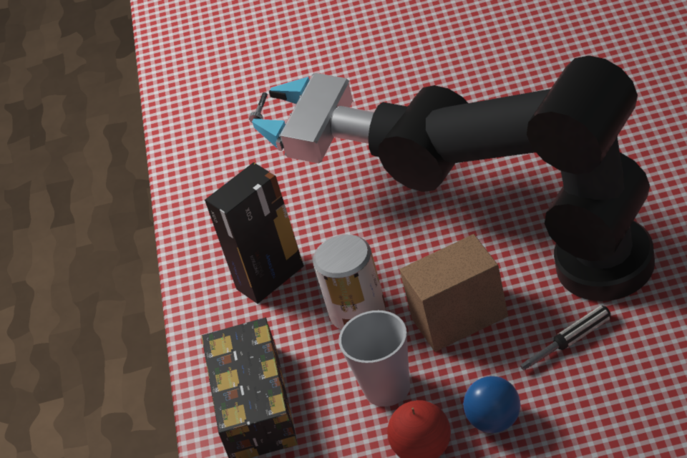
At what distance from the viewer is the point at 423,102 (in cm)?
217.4

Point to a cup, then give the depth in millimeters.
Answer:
(372, 346), 2061 millimeters

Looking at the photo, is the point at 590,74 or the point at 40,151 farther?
the point at 40,151

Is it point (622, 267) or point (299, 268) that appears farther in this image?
point (299, 268)

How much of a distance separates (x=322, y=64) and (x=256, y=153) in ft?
0.669

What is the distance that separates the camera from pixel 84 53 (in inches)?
165.87

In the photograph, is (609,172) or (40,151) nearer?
(609,172)

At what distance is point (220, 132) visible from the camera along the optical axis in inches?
97.58

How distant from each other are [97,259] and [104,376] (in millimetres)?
346

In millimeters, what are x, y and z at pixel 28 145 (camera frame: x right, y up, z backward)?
(-746, 198, -3997)

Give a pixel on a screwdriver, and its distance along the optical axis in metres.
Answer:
(572, 334), 2.048 metres

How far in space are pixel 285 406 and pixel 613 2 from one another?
0.883m

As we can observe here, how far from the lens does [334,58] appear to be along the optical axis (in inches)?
100.34

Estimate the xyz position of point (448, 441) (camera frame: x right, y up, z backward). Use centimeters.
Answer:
(12.2, -24.6, -195.7)

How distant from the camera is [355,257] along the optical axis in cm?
208.5

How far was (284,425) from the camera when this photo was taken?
2007 mm

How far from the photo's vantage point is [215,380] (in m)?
2.054

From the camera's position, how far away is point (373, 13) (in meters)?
2.608

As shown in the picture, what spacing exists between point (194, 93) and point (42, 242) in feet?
4.234
